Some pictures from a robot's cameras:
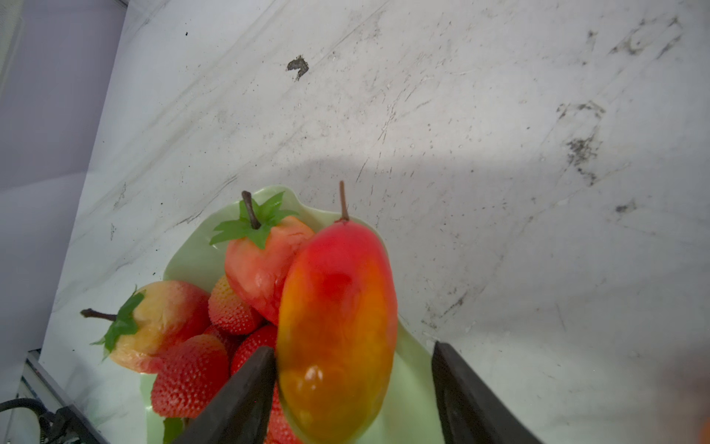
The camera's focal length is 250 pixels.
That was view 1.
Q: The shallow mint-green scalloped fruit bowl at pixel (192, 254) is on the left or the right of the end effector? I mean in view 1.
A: left
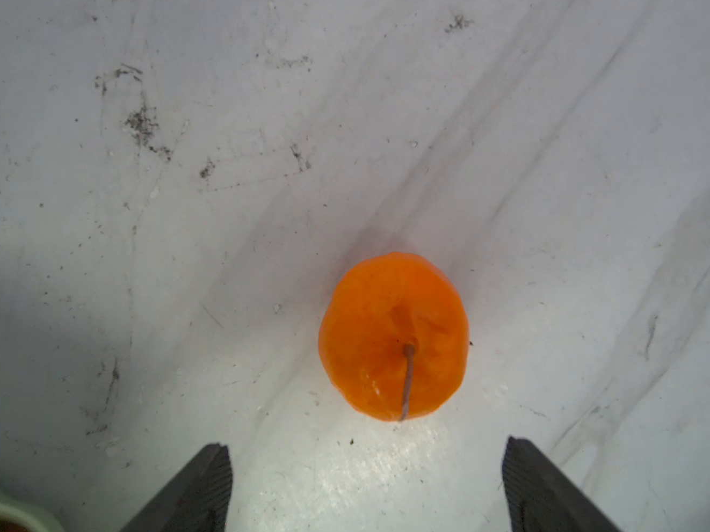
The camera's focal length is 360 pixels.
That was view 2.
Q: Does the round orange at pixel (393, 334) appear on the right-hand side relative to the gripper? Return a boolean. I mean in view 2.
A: true
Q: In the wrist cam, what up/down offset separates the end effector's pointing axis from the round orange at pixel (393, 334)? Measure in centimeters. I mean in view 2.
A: up 0.5
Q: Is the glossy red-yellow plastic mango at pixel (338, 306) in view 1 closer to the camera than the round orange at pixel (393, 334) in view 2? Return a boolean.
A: true
